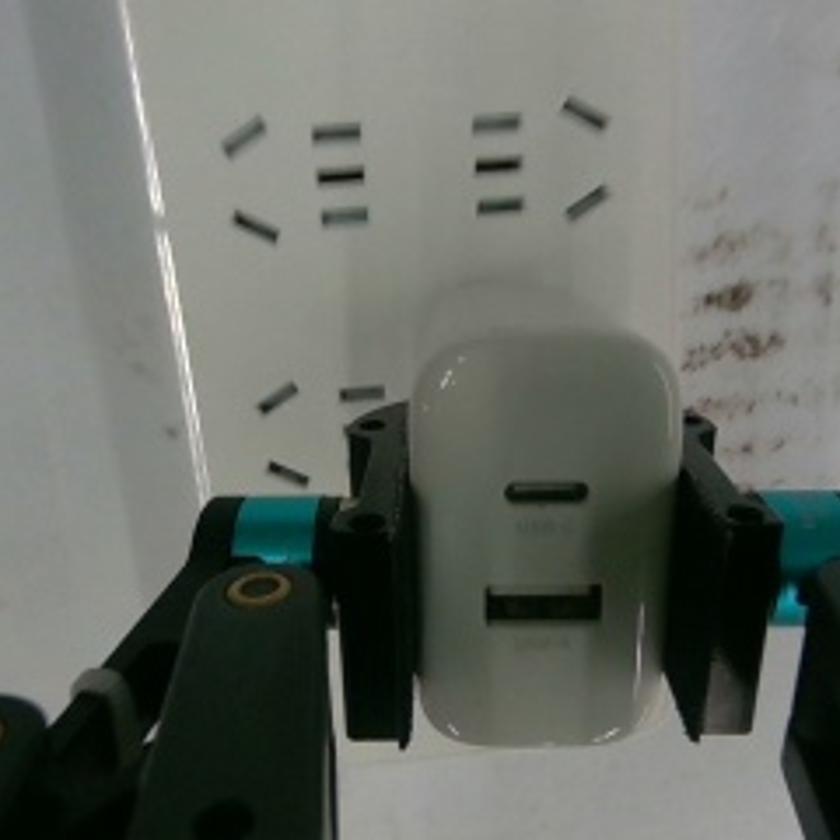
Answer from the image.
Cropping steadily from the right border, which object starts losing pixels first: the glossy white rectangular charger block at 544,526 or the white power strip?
the glossy white rectangular charger block
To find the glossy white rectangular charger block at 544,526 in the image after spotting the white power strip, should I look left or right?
right
